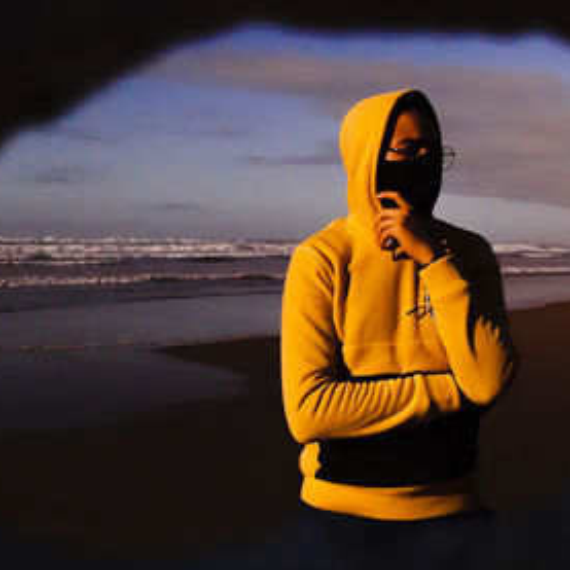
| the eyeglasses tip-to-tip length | 0.4 ft. |
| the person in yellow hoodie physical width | 1.5 ft. |
